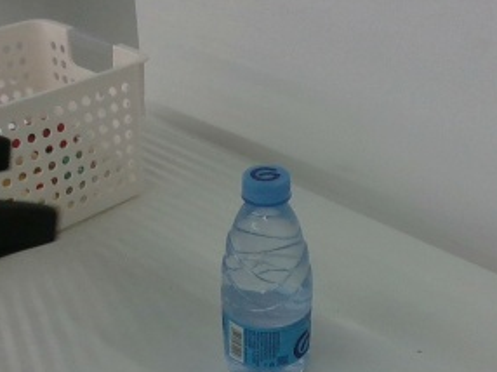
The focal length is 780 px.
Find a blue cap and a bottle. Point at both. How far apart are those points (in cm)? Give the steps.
Blue cap: pixel (266, 183), depth ≈ 49.8 cm
Bottle: pixel (266, 270), depth ≈ 52.4 cm
Gap in the image plane ≈ 5.4 cm
Depth gap = 52.4 - 49.8 = 2.6 cm
Distance = √(gap in the image plane² + depth gap²) = √(5.4² + 2.6²) = 6.0 cm
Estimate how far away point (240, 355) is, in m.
0.572
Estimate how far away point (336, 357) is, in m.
0.610
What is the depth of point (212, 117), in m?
0.990
